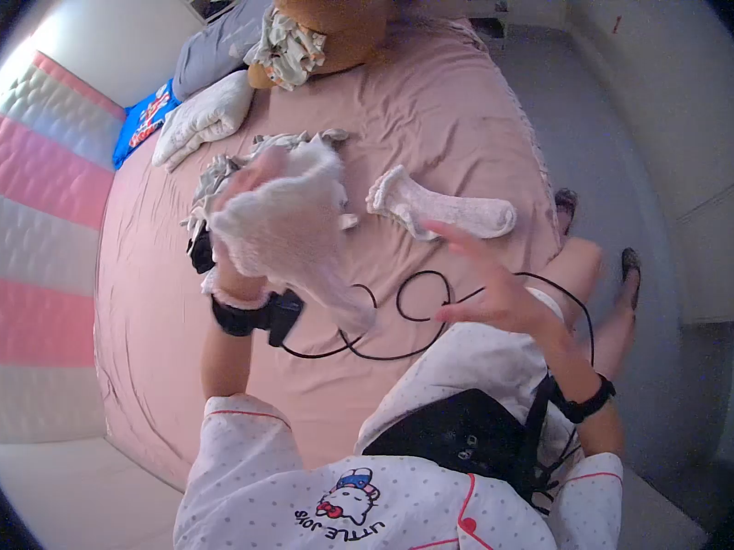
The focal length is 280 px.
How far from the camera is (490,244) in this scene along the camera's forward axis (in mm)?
485

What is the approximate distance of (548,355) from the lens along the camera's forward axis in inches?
10.08

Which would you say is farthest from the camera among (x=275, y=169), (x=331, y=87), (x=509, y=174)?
(x=331, y=87)

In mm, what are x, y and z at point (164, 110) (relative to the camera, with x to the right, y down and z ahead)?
(-886, -706, 830)

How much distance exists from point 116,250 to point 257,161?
3.770 ft

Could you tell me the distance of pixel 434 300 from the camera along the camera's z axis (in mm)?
504

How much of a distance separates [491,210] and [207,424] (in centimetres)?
55.2

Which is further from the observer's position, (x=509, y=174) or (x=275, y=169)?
(x=509, y=174)

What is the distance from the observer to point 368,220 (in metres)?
0.574

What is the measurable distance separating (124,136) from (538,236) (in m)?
1.771

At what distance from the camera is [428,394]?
0.374m

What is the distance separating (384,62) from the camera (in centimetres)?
61.5

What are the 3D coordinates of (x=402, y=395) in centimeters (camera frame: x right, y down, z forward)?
(5.5, 18.7, 40.8)

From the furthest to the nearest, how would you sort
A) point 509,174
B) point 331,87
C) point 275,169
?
point 331,87 → point 509,174 → point 275,169

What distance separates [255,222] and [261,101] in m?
0.808

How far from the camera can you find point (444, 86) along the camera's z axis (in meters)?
0.570

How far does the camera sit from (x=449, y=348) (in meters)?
0.425

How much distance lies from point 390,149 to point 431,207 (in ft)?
0.614

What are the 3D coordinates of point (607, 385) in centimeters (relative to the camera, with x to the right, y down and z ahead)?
(27.5, 12.9, 21.5)

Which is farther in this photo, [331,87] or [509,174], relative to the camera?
[331,87]

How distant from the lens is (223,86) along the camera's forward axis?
673 millimetres

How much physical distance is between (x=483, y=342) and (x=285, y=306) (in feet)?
0.928
